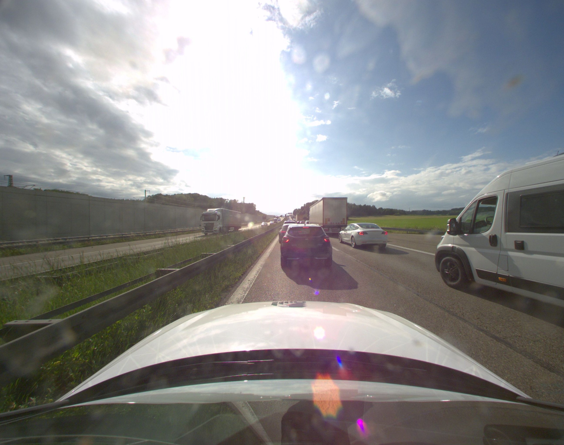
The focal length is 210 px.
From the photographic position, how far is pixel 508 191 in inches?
142

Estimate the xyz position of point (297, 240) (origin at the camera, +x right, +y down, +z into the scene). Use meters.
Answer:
(0.36, 0.62, 6.80)

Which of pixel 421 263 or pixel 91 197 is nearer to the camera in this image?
pixel 421 263

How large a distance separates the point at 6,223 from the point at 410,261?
31152 mm

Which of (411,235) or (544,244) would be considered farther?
(411,235)

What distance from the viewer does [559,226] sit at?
9.51 feet

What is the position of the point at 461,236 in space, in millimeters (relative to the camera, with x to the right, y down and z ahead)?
(3759, 319, 4515)

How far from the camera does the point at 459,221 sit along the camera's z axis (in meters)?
4.51

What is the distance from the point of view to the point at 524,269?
10.9 ft

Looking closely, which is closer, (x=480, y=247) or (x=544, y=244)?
(x=544, y=244)

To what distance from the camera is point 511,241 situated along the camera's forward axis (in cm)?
351

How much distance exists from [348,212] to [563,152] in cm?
1884

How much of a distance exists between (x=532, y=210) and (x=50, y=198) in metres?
34.3

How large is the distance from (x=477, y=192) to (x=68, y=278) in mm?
7933

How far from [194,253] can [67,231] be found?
2873 cm

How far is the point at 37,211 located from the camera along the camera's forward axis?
68.8 ft

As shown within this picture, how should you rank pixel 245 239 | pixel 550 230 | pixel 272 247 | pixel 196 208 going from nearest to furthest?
pixel 550 230, pixel 245 239, pixel 272 247, pixel 196 208

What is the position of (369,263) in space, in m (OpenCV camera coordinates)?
(2.98, 1.50, 7.56)

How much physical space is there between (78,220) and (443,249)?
34.6 meters

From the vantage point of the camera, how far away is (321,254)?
21.8ft

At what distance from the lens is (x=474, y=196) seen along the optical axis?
4.27 m

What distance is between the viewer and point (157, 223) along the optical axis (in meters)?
40.0

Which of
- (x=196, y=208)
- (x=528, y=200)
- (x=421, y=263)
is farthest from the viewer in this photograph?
(x=196, y=208)
